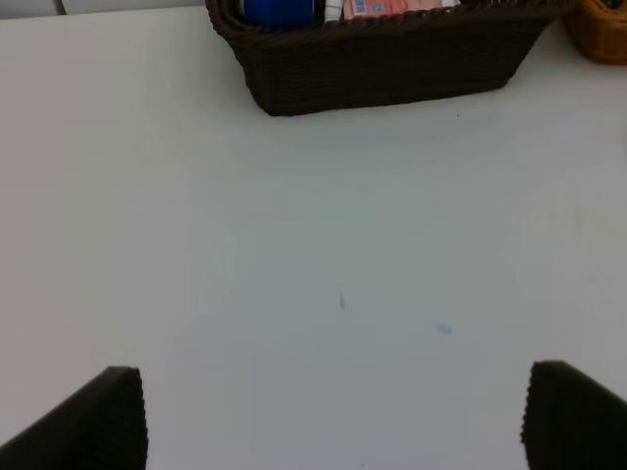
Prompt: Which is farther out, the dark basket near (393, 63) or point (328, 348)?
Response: The dark basket near (393, 63).

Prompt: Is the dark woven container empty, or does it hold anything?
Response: It holds several items.

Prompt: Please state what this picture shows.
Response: The picture shows a mostly bare, pale tabletop with a dark woven basket of items at its far edge and two dark gripper tips at the bottom corners.

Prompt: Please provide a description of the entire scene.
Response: A pale, smooth surface with a few small marks fills most of the view. At the top, a dark woven basket contains a blue object, a white object and a pinkish object with printing on it, while part of an orange-brown object appears in the upper right corner. The dark tips of a gripper are visible at the lower left and lower right.

